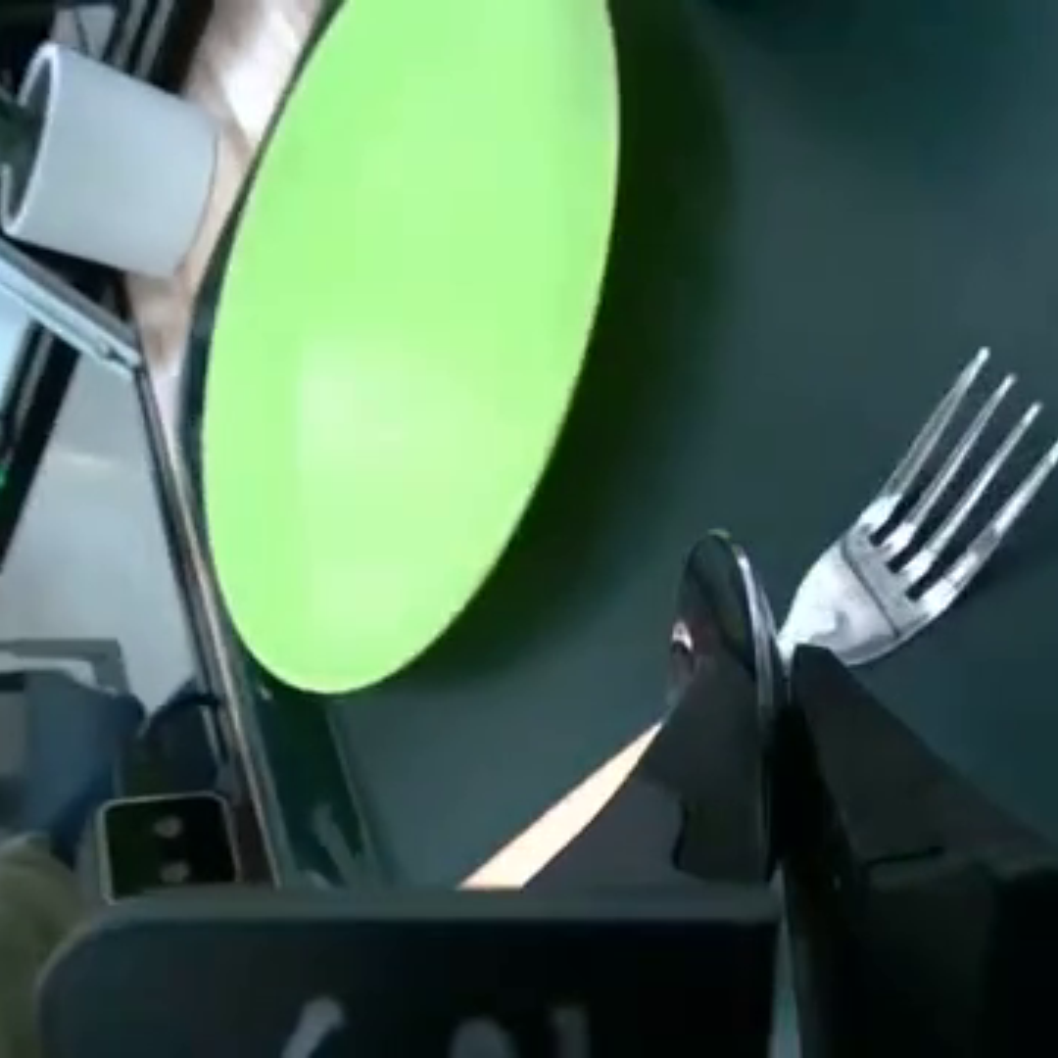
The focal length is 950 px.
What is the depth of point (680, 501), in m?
0.216
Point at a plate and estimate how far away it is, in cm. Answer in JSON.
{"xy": [424, 218], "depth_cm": 31.5}
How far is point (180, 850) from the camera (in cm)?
32.4
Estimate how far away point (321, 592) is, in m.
0.312
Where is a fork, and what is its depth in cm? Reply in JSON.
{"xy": [883, 586], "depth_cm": 17.6}
